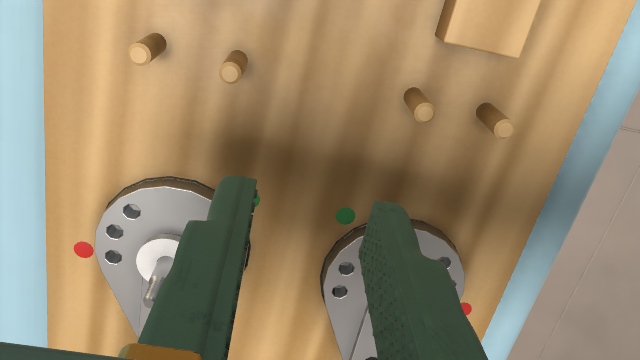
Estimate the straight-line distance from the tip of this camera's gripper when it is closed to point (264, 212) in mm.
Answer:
78

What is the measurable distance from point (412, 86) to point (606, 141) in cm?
10.6

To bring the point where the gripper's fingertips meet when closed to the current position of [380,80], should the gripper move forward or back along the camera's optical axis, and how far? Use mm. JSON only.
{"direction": "forward", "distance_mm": 50}

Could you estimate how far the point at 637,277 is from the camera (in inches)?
48.45

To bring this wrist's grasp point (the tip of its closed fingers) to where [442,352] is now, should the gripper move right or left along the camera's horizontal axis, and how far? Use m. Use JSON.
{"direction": "right", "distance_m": 0.026}

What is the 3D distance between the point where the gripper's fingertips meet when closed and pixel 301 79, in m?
0.07

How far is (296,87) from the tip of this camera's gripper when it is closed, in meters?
0.07

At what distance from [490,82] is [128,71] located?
0.14 metres

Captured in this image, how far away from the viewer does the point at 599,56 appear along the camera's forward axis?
201mm

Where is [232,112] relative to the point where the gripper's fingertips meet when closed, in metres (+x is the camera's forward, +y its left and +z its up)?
(0.054, 0.033, 0.039)

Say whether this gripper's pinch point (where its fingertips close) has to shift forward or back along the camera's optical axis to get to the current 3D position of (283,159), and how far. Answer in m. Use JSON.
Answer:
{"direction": "forward", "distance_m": 0.064}

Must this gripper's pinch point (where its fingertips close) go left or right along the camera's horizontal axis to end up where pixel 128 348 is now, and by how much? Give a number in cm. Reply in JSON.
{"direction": "left", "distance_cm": 2.5}

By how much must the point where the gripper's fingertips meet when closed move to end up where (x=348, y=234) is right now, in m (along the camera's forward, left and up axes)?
(0.082, -0.016, -0.014)

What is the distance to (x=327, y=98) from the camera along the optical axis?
205mm

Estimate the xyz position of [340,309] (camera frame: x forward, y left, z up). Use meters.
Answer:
(0.243, -0.010, -0.063)

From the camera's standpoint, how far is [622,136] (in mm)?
1069

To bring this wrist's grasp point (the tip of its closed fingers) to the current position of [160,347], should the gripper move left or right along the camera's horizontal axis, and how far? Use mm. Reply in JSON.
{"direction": "left", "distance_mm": 21}

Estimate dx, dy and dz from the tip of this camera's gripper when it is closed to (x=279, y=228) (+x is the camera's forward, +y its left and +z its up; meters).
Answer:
(0.078, 0.016, -0.011)

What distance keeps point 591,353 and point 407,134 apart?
1398 millimetres

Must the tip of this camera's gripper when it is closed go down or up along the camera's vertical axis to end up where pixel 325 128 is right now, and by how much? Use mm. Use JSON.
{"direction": "up", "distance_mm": 33}
